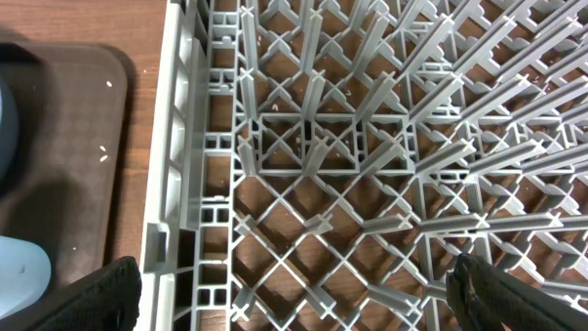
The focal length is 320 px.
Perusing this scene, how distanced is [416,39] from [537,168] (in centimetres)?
17.2

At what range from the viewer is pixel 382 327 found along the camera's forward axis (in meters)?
0.28

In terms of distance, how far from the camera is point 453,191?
292 millimetres

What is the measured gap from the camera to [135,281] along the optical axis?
9.1 centimetres

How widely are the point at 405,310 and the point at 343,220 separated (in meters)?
0.09

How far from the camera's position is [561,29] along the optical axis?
271 mm

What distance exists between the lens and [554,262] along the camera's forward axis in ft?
0.98

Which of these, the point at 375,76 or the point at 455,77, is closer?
the point at 455,77

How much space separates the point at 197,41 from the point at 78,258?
216mm

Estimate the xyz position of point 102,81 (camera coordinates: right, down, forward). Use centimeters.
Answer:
(-19.2, -8.4, 31.4)

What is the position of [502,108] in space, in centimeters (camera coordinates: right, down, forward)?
(21.2, -5.7, 32.2)

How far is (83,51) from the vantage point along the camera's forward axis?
1.030ft

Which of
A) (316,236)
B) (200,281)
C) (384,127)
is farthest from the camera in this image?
(384,127)

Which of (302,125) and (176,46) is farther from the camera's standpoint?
(302,125)

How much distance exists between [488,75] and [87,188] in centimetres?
41.9

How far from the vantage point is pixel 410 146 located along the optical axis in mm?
310

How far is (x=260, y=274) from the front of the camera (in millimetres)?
279

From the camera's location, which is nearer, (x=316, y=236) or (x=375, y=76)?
(x=316, y=236)

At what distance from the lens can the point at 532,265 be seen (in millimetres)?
283

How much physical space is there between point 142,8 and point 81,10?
6.4cm

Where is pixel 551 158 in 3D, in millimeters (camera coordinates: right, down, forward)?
(226, -6, 278)

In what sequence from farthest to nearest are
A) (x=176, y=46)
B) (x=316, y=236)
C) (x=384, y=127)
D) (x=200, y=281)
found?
1. (x=384, y=127)
2. (x=316, y=236)
3. (x=200, y=281)
4. (x=176, y=46)

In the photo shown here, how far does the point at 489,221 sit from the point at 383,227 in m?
0.10
